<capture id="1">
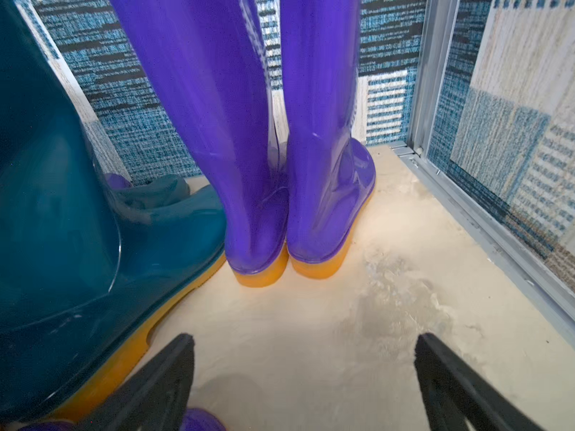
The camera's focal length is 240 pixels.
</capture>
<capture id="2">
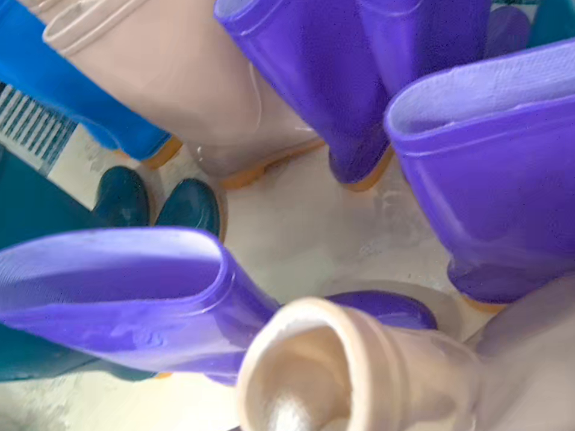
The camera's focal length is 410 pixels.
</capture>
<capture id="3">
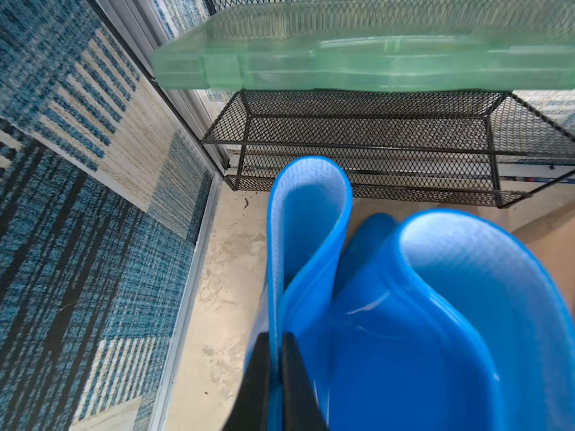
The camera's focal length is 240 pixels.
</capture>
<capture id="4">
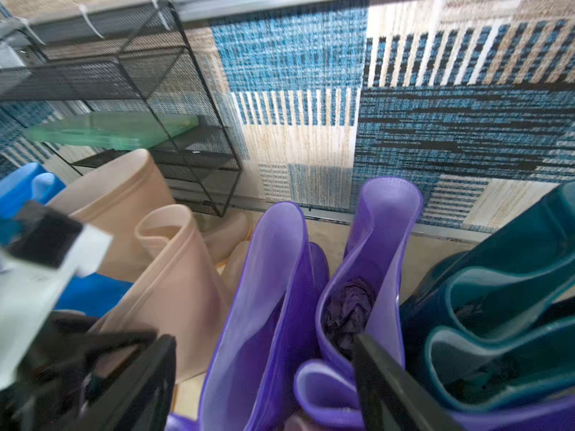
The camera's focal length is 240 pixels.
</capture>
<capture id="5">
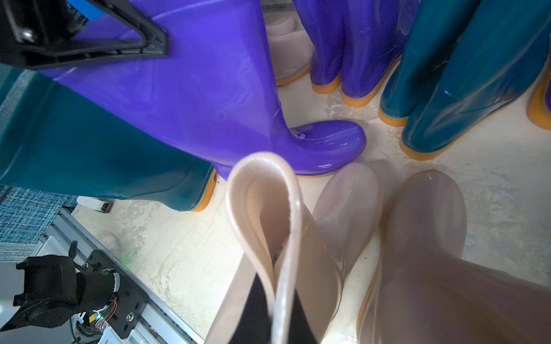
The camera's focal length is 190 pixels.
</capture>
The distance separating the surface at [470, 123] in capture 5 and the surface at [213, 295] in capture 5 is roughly 17.6 inches.
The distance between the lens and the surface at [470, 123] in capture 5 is 9.8 inches.
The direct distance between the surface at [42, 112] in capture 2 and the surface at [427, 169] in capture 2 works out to 29.5 inches.
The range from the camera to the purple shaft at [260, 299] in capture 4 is 8.2 inches.
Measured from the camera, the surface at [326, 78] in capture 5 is 14.6 inches away.
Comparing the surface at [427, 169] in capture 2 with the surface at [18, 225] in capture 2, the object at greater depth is the surface at [18, 225] in capture 2.
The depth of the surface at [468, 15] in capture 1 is 12.4 inches.
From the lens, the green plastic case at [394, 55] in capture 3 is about 4.4 inches away.
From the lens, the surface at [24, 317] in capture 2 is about 10.2 inches away.
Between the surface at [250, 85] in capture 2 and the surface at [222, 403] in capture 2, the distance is 13.1 inches.
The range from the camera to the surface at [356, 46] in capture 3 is 4.4 inches.
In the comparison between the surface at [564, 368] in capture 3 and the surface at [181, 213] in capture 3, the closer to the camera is the surface at [564, 368] in capture 3.
